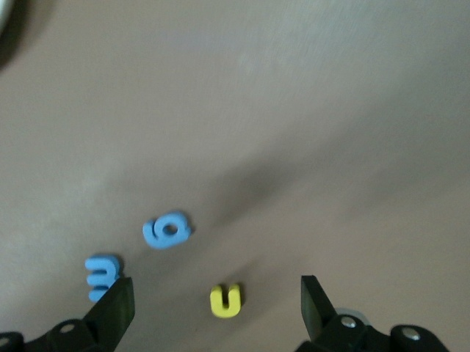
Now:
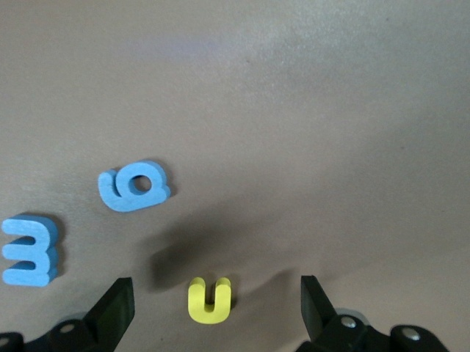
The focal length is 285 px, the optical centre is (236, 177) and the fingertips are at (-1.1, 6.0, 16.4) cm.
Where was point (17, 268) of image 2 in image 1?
[97, 290]
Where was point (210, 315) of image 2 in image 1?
[227, 311]
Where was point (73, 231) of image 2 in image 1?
[129, 263]
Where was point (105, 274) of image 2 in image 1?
[153, 290]
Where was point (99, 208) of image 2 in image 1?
[144, 247]
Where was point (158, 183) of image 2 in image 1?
[182, 226]
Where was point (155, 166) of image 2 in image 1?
[179, 215]
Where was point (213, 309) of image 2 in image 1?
[228, 307]
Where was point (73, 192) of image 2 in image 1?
[126, 238]
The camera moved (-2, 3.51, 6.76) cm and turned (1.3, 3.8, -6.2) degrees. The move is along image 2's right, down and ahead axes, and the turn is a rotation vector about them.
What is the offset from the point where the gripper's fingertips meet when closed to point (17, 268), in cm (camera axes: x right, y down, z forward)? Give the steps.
Same point in image 1: (97, 290)
Lens distortion: small
Corrected for the turn = (97, 290) rotated by (-1.3, -3.8, 6.2) degrees = (59, 284)
Shift in x = 59 - 17 = 42 px
Pixels from centre = 59 - 236 = -177 px
Depth = (focal length * move right - pixels from centre * move ahead) / shift = (285 * (-2) - (-177) * 6.76) / 42 = (-570 - (-1196.52)) / 42 = 626.52 / 42 = 14.9 cm
Right of the camera ~ -11.6 cm
Down from the camera ~ 4.8 cm
Offset = (right, down, depth) - fingertips = (-11.6, 4.8, 14.9) - (-1.1, 6.0, 16.4) = (-10.5, -1.2, -1.5) cm
Between the fingers? no
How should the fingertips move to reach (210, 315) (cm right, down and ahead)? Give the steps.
Same point in image 1: (227, 311)
Lens distortion: small
Corrected for the turn = (227, 311) rotated by (-1.3, -3.8, 6.2) degrees = (193, 317)
Shift in x = 193 - 210 = -17 px
Pixels from centre = 193 - 236 = -43 px
Depth = (focal length * move right - pixels from centre * move ahead) / shift = (285 * (-2) - (-43) * 6.76) / (-17) = (-570 - (-290.68)) / (-17) = -279.32 / (-17) = 16.4 cm
Right of the camera = (x - centre x) * depth / focal length = (210 - 236) * 16.4 / 285 = -1.5 cm
Down from the camera = (y - centre y) * depth / focal length = (315 - 177) * 16.4 / 285 = 7.9 cm
Offset = (right, down, depth) - fingertips = (-1.5, 7.9, 16.4) - (-1.1, 6.0, 16.4) = (-0.4, 1.9, 0.0) cm
Between the fingers? no
